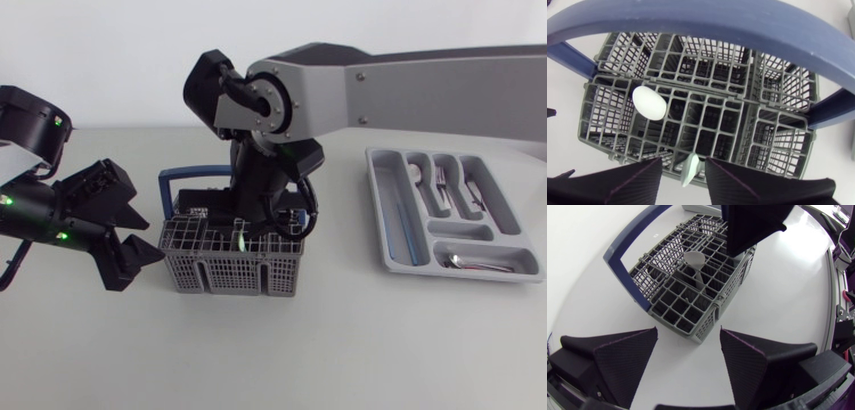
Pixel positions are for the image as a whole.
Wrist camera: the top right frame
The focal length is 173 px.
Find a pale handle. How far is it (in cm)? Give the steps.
Location: (692, 170)
Opposite edges: (680, 178), (699, 159)
Size in pixels = √((699 − 680)² + (178 − 159)²) = 27 px
True size ≈ 1.9 cm
Depth = focal length × true size ÷ size in pixels = 173 × 1.9 ÷ 27 = 12.2 cm
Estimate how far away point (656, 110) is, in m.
0.125
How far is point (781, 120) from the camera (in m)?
0.127
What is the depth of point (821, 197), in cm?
3.7
